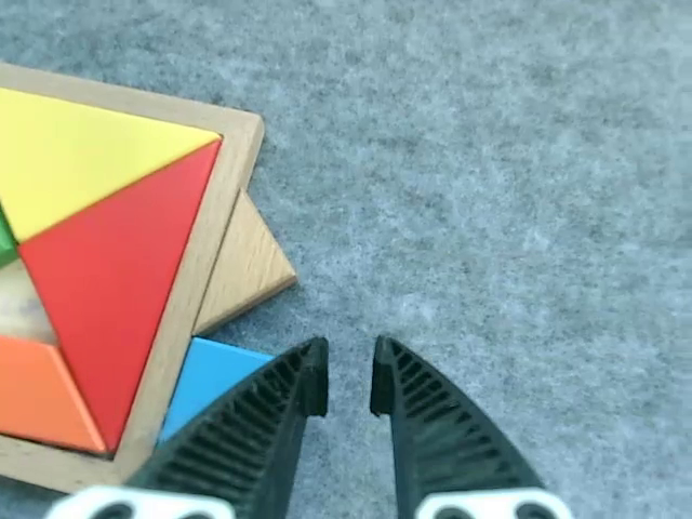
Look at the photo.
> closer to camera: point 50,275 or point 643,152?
point 50,275
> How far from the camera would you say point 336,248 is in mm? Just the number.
155
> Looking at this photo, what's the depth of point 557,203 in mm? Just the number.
159
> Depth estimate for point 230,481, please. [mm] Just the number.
80
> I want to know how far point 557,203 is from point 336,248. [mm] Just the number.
73
